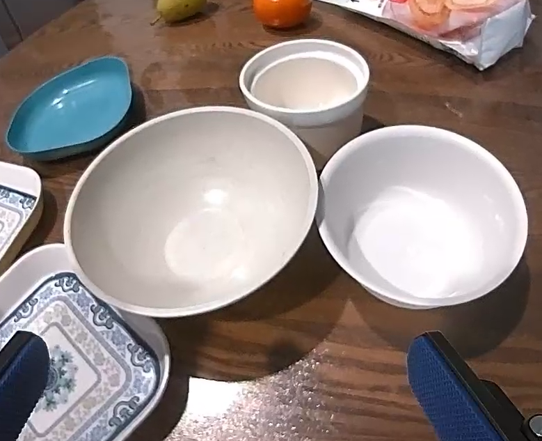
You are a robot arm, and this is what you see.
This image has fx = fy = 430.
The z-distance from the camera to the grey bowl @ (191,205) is 27.8 centimeters.
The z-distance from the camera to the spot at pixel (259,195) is 26.4 centimeters.
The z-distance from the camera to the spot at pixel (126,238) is 25.5 centimeters.
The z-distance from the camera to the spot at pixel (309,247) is 26.3 centimeters.
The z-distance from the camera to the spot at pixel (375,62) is 37.0 centimeters.
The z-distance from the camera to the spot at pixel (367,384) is 20.9 centimeters.
